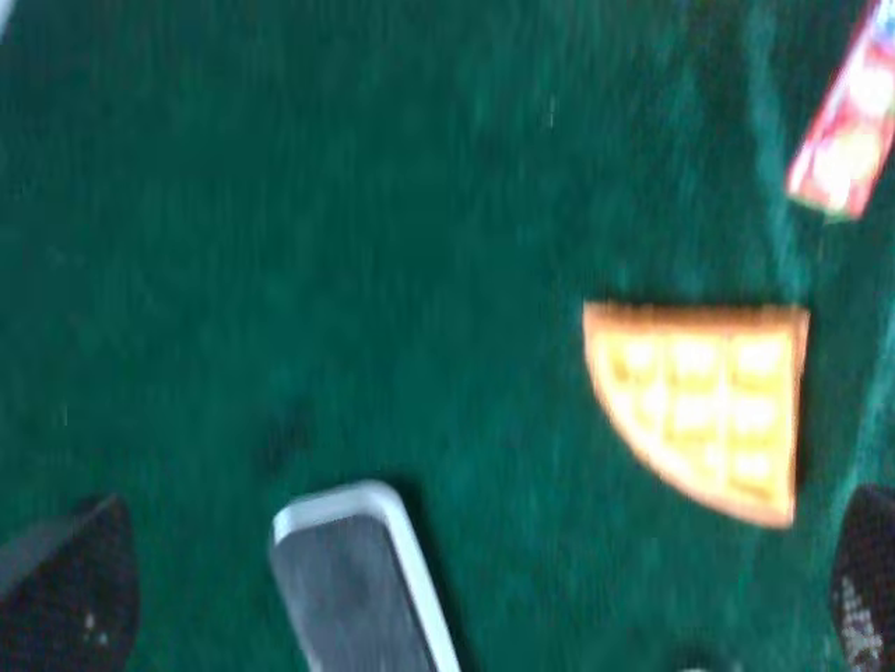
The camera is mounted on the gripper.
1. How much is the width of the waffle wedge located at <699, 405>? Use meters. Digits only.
0.076
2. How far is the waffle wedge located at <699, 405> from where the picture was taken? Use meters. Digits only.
0.350
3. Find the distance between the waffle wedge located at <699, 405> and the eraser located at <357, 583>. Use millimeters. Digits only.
164
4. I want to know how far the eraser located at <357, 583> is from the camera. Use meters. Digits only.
0.371
